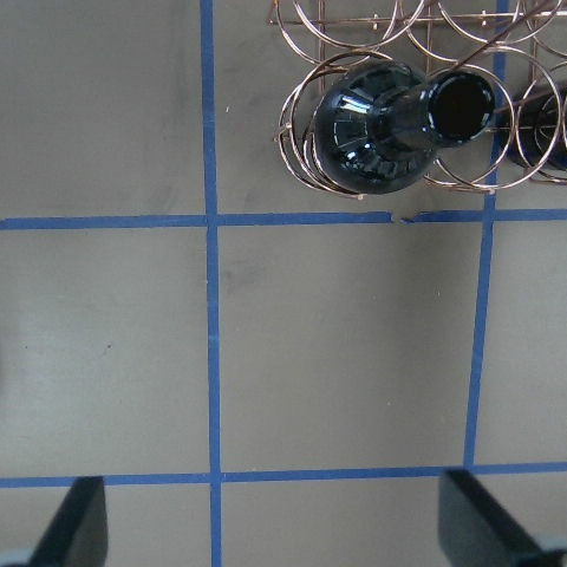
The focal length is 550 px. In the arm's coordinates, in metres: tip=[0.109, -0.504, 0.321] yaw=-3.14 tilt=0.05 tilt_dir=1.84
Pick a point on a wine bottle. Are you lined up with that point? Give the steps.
Wine bottle: at (384, 121)
Where the gripper would land: (238, 298)
Offset right in the image ≈ 0.065 m
Offset up in the image ≈ 0.120 m
Image right, in the arm's axes = (cos(yaw), sin(yaw)) = (cos(-3.14), sin(-3.14)) = (-1.000, -0.002)
Image up, in the arm's axes = (-sin(yaw), cos(yaw)) = (0.002, -1.000)
Move = offset right × image right + offset up × image up = 0.065 × (-1.000, -0.002) + 0.120 × (0.002, -1.000) = (-0.065, -0.120) m
Goal = tip + move = (0.109, -0.504) + (-0.065, -0.120) = (0.044, -0.624) m
Distance to move = √((-0.065)² + (-0.120)²) = 0.136 m
Lined up (within 0.02 m)? 0.136 ≥ 0.02, so no
